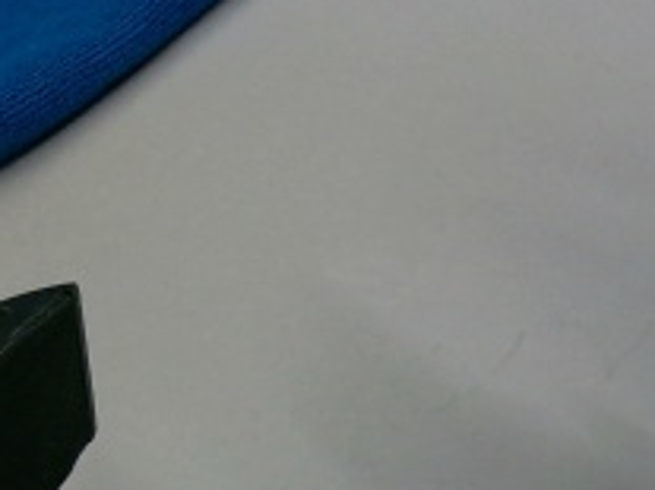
<question>Compute the depth of the cloth at pixel (33, 1) in camera coordinates. Answer in cm.</question>
<answer>25.7</answer>
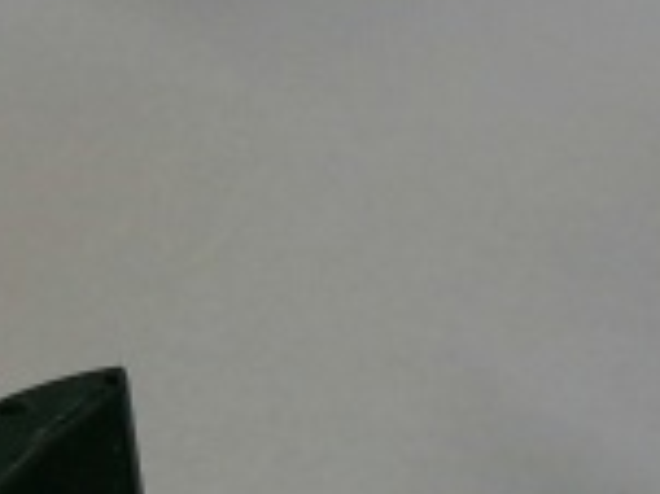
<question>Compute the depth of pixel (544, 434) in camera coordinates. Answer in cm.</question>
<answer>15.4</answer>
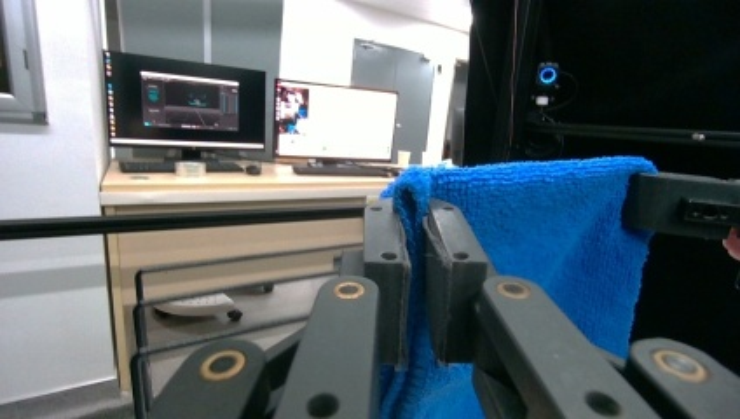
<question>Compute the depth of pixel (700, 35) in camera coordinates. Answer in cm.</question>
<answer>109.4</answer>
